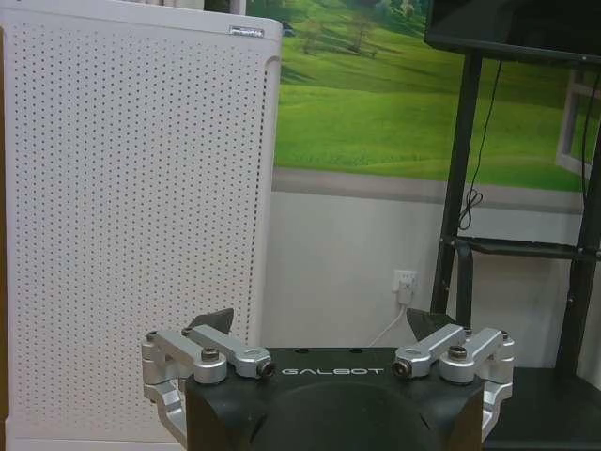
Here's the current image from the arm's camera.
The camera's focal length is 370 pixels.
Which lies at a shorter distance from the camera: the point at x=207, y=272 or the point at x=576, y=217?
point at x=207, y=272
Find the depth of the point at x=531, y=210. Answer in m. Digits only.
1.38
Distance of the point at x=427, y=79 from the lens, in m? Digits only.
1.29
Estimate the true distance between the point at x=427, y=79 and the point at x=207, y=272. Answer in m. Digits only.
1.01
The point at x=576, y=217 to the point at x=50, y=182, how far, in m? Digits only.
1.69
